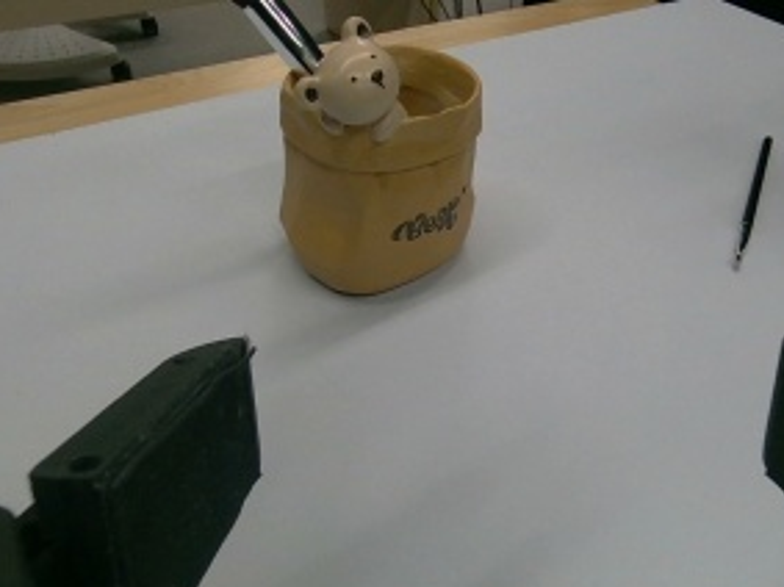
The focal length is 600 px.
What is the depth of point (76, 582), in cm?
6.2
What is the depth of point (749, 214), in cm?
32.1
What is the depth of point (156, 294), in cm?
25.1
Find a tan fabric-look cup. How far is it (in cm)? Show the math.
Location: (378, 197)
Edge pixels: (286, 170), (472, 170)
Size in pixels = 472 - 286 = 186 px
True size: about 7.4 cm
Depth = focal length * true size / size in pixels = 600 * 7.4 / 186 = 23.9 cm
